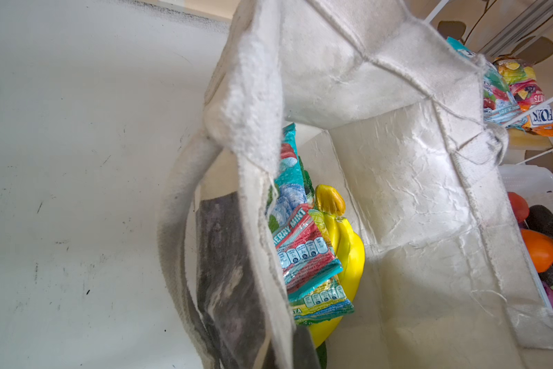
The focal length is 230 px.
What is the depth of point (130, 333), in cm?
25.8
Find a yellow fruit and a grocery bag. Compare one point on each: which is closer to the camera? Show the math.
Yellow fruit: pixel (331, 204), depth ≈ 25.6 cm
Grocery bag: pixel (451, 341), depth ≈ 21.6 cm
Depths: 21.6 < 25.6
Closer: grocery bag
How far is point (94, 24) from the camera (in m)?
0.36
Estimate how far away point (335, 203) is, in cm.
25.2
